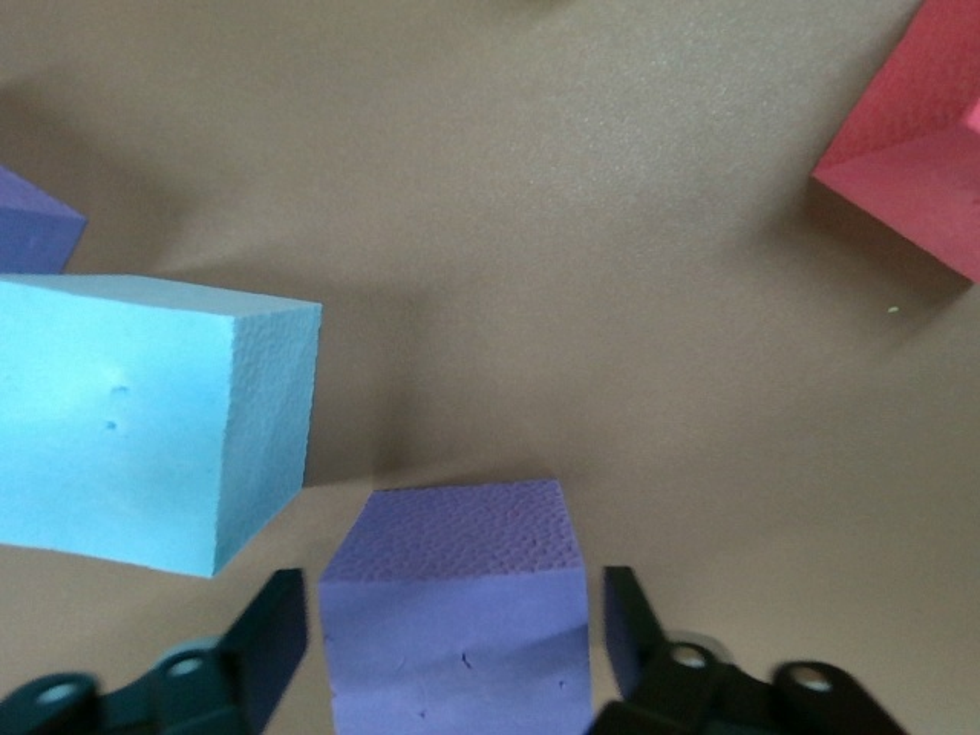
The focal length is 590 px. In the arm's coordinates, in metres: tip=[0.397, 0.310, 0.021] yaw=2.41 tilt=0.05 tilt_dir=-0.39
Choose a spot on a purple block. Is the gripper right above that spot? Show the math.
Purple block: pixel (455, 614)
Going straight down, the gripper lands at: (454, 585)
Offset right in the image ≈ 0.004 m
Offset up in the image ≈ 0.013 m, after correcting for the viewing angle (in raw pixels, the point is below the landing spot)
Image right, in the arm's axes = (cos(yaw), sin(yaw)) = (cos(2.41), sin(2.41)) = (-0.744, 0.668)
Image up, in the arm's axes = (-sin(yaw), cos(yaw)) = (-0.668, -0.744)
Move = offset right × image right + offset up × image up = 0.004 × (-0.744, 0.668) + 0.013 × (-0.668, -0.744) = (-0.012, -0.007) m
New position = tip + move = (0.397, 0.310) + (-0.012, -0.007) = (0.385, 0.303) m
Distance to move = √((-0.012)² + (-0.007)²) = 0.014 m
Lined up (within 0.02 m)? 0.014 < 0.02, so yes
